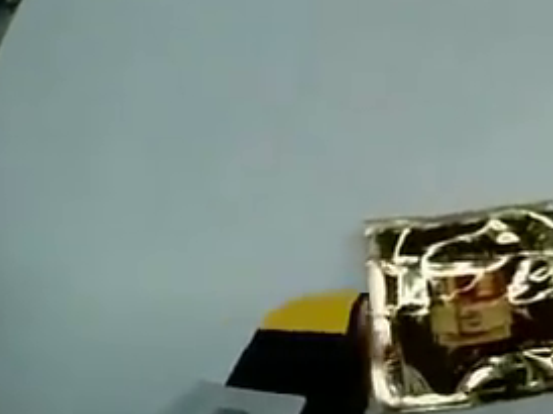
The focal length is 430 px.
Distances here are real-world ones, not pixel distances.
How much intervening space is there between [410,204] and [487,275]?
0.114 feet

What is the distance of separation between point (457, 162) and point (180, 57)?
0.487 ft

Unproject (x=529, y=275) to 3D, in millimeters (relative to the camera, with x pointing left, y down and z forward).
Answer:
(-74, 24, 113)

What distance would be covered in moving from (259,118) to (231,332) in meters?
0.084

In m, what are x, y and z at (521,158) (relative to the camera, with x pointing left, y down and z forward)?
(-0.081, -0.015, 0.125)

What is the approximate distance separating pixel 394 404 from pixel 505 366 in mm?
36

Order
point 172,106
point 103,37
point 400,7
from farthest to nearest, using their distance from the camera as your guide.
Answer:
1. point 103,37
2. point 172,106
3. point 400,7

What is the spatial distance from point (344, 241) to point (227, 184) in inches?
2.12

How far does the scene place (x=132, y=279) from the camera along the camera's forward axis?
17.5 cm

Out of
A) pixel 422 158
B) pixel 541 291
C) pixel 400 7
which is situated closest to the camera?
pixel 541 291

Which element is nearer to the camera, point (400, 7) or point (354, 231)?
point (354, 231)

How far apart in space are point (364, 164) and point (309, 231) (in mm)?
31

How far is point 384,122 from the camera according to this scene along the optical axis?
15.1 centimetres

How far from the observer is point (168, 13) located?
23.1 cm

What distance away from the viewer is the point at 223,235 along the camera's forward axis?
0.163 m

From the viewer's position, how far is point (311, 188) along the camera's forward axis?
0.505 feet

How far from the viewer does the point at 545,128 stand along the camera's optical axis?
0.407ft

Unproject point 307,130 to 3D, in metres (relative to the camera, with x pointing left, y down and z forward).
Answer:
(-0.012, -0.029, 0.163)

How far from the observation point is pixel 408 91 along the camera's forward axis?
15.1 cm

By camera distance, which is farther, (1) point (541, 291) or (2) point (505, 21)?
(2) point (505, 21)

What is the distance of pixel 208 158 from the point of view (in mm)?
178

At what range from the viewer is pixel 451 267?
12.4cm

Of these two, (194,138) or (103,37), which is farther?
(103,37)
